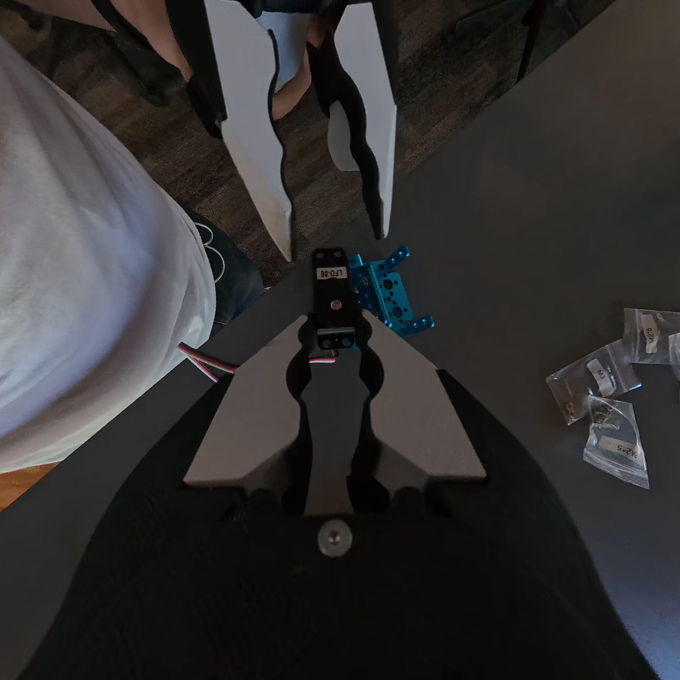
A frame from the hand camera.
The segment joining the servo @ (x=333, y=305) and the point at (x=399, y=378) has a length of 55 millimetres.
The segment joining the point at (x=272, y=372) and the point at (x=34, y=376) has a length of 178 millimetres.
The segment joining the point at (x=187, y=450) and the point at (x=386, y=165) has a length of 157 millimetres.
